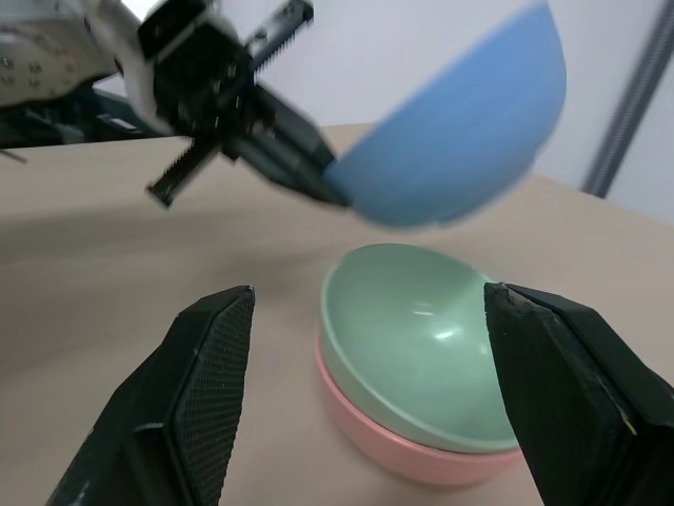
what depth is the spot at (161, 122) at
approx. 23.9cm
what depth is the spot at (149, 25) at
approx. 19.7cm
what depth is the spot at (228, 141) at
approx. 23.1cm
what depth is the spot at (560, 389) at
approx. 6.6cm
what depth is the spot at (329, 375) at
approx. 20.9cm
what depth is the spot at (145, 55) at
approx. 20.5cm
